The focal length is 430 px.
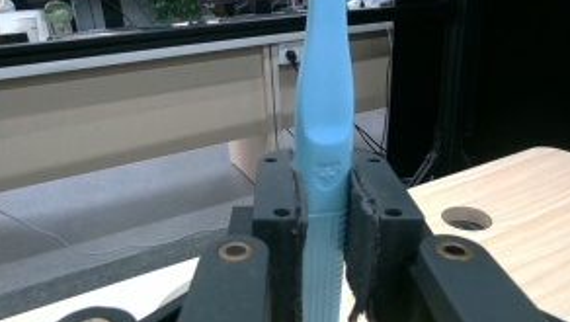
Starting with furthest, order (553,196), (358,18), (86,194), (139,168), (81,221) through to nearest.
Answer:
(139,168) > (86,194) > (81,221) > (358,18) > (553,196)

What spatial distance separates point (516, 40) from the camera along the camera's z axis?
1.14m

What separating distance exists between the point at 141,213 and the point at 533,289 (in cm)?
174.8

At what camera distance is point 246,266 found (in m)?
0.07

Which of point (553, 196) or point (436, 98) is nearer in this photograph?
point (553, 196)

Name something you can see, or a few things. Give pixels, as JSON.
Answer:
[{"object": "toothbrush", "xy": [325, 96]}]

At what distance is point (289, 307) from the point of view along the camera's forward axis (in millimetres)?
80

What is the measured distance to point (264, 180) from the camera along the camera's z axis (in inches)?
3.58

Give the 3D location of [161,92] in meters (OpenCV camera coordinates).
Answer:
(-0.421, -0.232, 1.437)

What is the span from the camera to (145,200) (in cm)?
198.3

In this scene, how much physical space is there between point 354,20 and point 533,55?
0.49m

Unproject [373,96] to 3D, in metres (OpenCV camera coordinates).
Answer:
(0.347, -0.253, 1.658)

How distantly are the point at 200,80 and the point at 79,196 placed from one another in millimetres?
1044

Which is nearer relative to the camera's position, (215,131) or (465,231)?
(465,231)

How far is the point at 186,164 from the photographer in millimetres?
2270

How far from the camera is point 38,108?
1.33 meters

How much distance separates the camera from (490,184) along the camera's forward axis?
510mm

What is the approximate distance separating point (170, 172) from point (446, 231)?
1.94m
